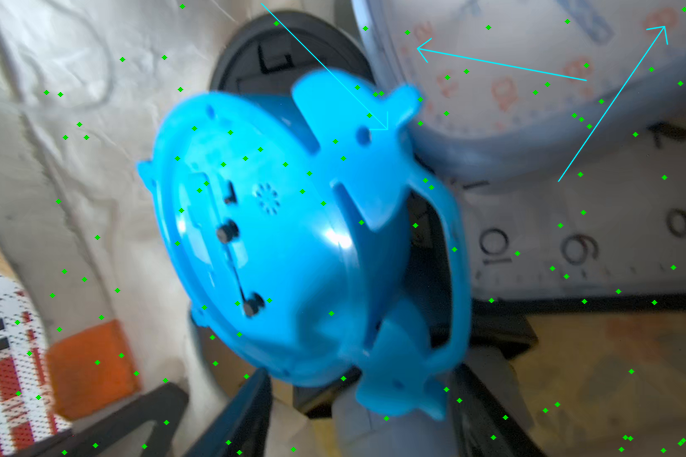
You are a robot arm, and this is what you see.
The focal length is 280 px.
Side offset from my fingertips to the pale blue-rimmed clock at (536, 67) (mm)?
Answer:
right: 48
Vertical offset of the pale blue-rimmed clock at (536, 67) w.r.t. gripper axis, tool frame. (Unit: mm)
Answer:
up: 90
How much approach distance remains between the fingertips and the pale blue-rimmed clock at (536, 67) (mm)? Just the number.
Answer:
23
